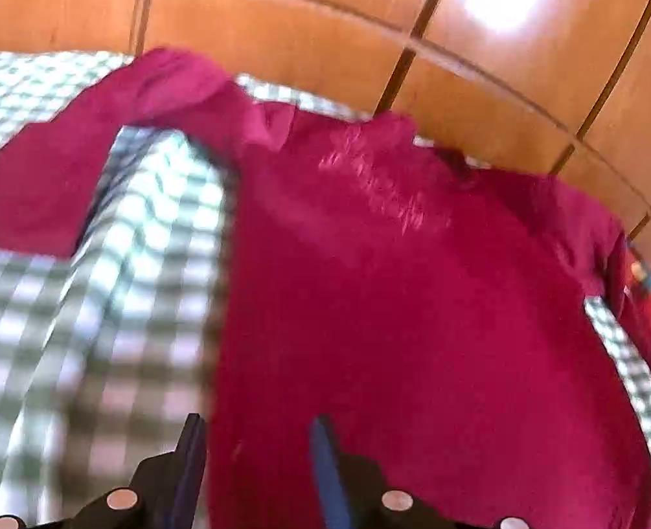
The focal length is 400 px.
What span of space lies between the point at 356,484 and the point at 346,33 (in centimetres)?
59.9

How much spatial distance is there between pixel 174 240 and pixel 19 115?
25.6 centimetres

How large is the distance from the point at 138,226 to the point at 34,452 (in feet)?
0.478

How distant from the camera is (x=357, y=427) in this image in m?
0.188

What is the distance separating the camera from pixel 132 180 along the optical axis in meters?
0.241

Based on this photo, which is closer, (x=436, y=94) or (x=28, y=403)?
(x=28, y=403)

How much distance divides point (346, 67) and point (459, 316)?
1.460 ft

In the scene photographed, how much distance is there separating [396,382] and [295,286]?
0.082m

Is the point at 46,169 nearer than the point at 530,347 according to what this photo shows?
Yes

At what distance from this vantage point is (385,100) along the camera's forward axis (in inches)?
24.02

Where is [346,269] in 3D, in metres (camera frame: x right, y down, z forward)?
(0.014, 0.003, 0.266)

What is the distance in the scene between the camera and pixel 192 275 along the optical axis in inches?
8.80

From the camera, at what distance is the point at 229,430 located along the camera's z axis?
0.530 ft

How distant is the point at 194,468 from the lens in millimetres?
87

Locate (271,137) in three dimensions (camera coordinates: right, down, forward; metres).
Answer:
(-0.045, -0.117, 0.352)

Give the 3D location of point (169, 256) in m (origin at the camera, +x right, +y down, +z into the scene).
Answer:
(-0.093, -0.006, 0.229)

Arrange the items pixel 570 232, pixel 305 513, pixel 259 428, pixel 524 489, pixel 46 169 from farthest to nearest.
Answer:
pixel 570 232 → pixel 46 169 → pixel 524 489 → pixel 259 428 → pixel 305 513

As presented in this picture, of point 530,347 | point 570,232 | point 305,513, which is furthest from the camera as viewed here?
point 570,232

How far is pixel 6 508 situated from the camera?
0.092 meters

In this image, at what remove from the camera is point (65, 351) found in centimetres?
14.0

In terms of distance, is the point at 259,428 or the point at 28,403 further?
the point at 259,428

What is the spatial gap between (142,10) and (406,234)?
1.580 ft

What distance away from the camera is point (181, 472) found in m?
0.079
